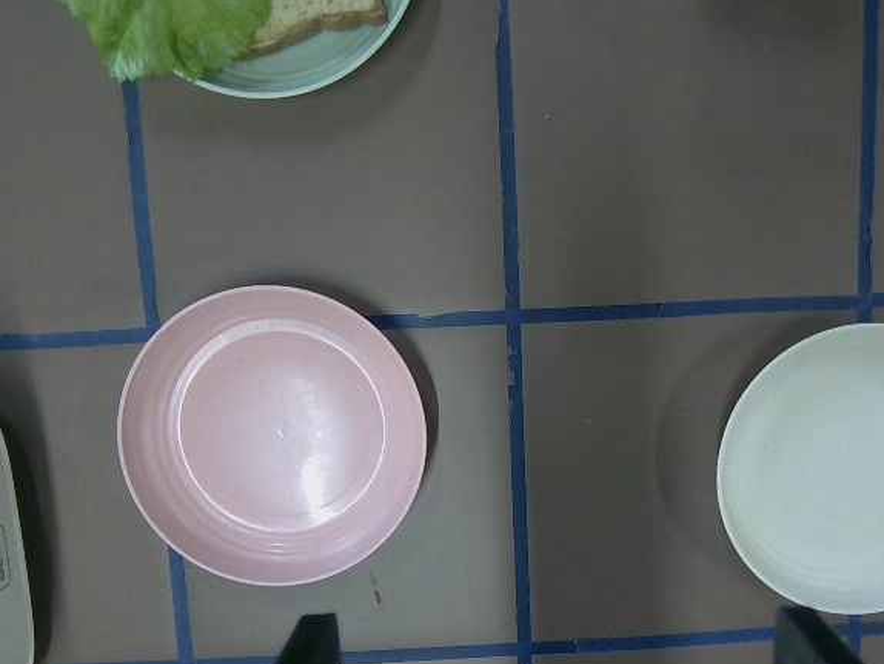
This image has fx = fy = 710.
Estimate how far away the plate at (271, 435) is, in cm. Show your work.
Physical span ≈ 20.3 cm
Opposite edges: (163, 326), (379, 543)
Span in pixels = sqrt((379 - 163)^2 + (543 - 326)^2) = 306 px
Distance from the camera = focal length * physical span / span in pixels = 710 * 20.3 / 306 = 47.1 cm
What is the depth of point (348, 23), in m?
0.450
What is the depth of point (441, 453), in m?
0.503
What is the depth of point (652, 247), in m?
0.488
